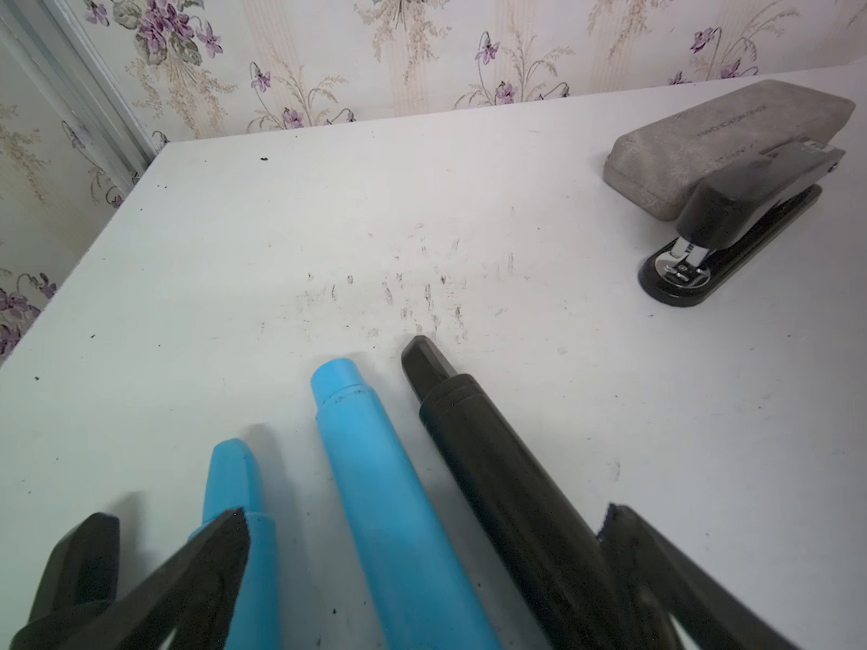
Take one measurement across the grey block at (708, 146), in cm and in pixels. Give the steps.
Actual size: about 16.2 cm
Edges: (619, 191), (820, 91)
Size in pixels = sqrt((820 - 619)^2 + (191 - 91)^2) = 225 px
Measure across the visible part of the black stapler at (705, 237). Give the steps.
Actual size: about 13.7 cm
Edges: (645, 290), (814, 141)
Size in pixels = sqrt((814 - 645)^2 + (290 - 141)^2) = 225 px
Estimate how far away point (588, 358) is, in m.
0.196
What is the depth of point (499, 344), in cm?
20.7
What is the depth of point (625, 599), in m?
0.087
